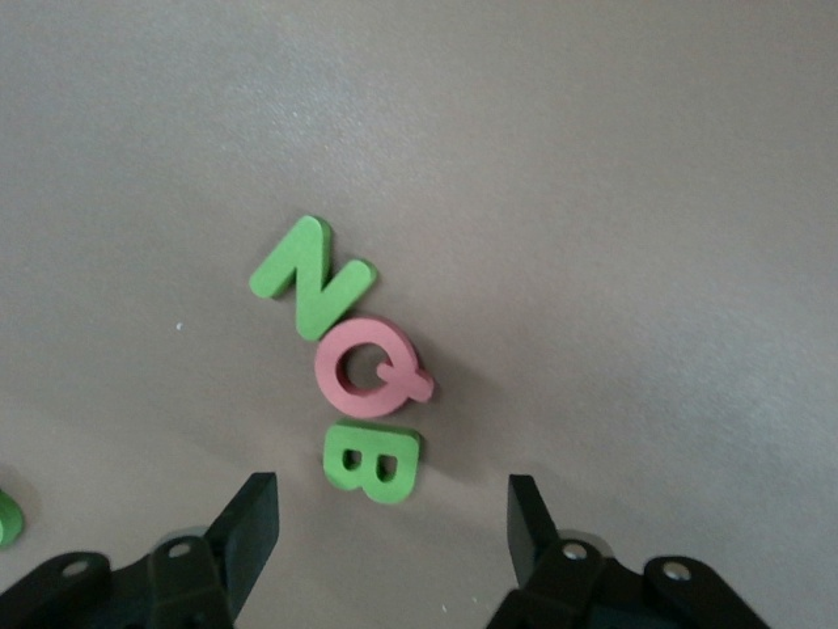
Input: is the pink letter at (406, 380) more than 0.85 inches across
Output: Yes.
Input: From the pink letter at (406, 380) to the small green letter at (356, 446): what is the 3D move in camera-relative left/right, up/down and forward/back?
Output: 0.7 inches to the left; 0.9 inches down; 0.2 inches forward.
Input: Compared with 2.6 inches, is the small green letter at (356, 446) wider?
Output: No.
